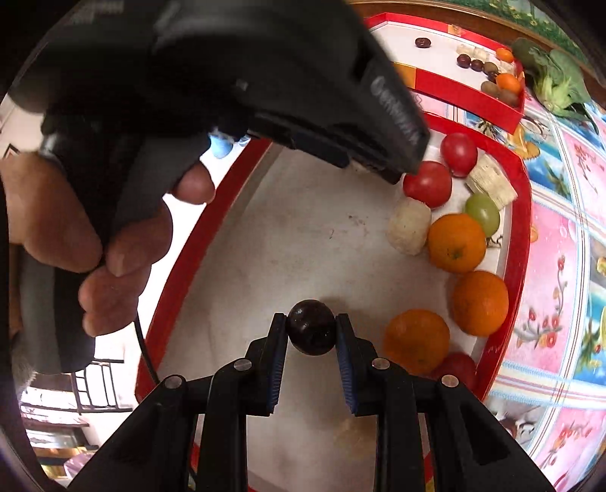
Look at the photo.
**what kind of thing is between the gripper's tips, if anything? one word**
fruit

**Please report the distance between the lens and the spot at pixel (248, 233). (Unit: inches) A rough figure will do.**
7

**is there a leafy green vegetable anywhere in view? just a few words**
yes, at the top right

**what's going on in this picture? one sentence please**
a hand-held gripper is working over a red-rimmed tray of small fruits and pale chunks, on a table with a colorful patterned tablecloth.

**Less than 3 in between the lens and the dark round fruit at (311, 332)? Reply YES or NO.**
NO.

